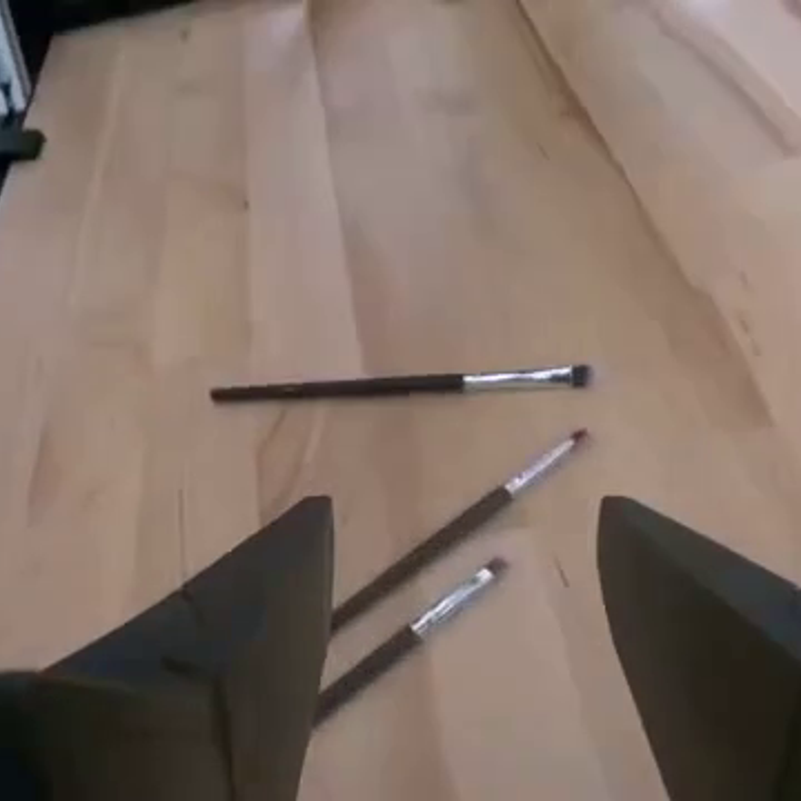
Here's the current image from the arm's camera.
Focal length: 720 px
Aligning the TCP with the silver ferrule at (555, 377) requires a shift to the right.
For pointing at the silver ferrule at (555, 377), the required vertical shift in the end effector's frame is down.
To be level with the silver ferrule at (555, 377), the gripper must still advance 16.6cm.
